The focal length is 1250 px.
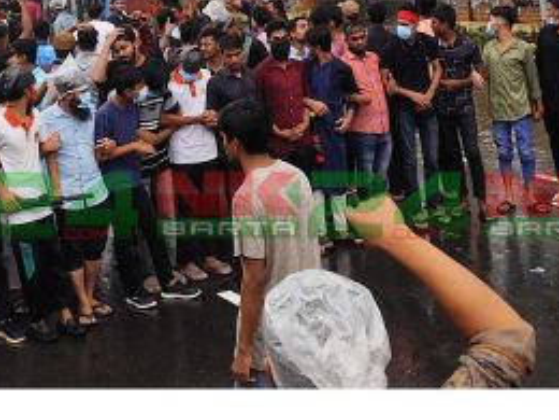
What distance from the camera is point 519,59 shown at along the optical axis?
7379mm

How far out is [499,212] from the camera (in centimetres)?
778

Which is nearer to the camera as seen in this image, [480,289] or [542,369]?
[480,289]

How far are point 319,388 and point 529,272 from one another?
447 centimetres

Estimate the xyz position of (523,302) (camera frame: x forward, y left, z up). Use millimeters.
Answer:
(6140, -1202, -454)

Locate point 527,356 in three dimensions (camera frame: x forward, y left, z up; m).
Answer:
(2.27, -0.45, -0.26)

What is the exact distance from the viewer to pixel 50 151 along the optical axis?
19.8 feet

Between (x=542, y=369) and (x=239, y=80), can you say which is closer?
(x=542, y=369)

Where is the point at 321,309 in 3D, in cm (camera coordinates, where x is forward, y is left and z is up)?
(227, -8, -18)

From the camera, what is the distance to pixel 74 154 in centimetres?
615

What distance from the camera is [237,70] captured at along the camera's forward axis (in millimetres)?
6768

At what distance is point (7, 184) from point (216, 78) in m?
1.40

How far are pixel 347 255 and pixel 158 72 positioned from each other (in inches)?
64.5

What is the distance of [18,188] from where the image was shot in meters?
5.88

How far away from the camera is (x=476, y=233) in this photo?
24.6 feet

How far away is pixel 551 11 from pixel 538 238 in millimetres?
1373

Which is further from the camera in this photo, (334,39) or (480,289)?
(334,39)

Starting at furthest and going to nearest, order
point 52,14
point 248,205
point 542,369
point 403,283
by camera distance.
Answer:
point 52,14 → point 403,283 → point 542,369 → point 248,205

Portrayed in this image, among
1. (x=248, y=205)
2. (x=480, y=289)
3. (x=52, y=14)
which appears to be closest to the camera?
(x=480, y=289)

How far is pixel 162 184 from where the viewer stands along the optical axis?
6.87m

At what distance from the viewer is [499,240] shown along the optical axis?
733 cm

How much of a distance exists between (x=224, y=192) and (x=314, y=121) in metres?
0.72

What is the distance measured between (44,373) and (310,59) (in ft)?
8.40
